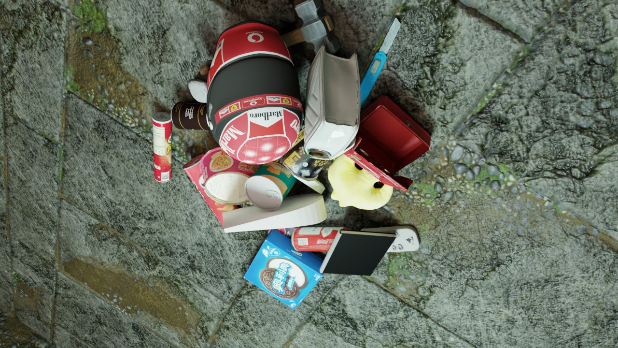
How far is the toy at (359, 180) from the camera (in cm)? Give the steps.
Edges: (329, 166), (385, 204)
True size parallel to the image plane ≈ 16.5 cm
Apparent size = √((385 - 329)² + (204 - 166)²) = 68 px
Focal length ≈ 440 px
Depth = focal length × true size / apparent size = 440 × 16.5 / 68 = 106.8 cm
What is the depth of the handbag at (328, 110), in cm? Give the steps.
Edges: (323, 46), (315, 158)
True size parallel to the image plane ≈ 23.0 cm
Apparent size = √((323 - 315)² + (158 - 46)²) = 112 px
Depth = focal length × true size / apparent size = 440 × 23.0 / 112 = 90.4 cm
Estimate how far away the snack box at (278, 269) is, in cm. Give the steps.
Edges: (257, 251), (314, 286)
True size parallel to the image plane ≈ 20.2 cm
Apparent size = √((314 - 257)² + (286 - 251)²) = 67 px
Depth = focal length × true size / apparent size = 440 × 20.2 / 67 = 132.7 cm
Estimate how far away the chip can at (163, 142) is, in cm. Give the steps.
Edges: (162, 111), (161, 182)
True size parallel to the image plane ≈ 20.2 cm
Apparent size = √((162 - 161)² + (182 - 111)²) = 71 px
Depth = focal length × true size / apparent size = 440 × 20.2 / 71 = 125.2 cm
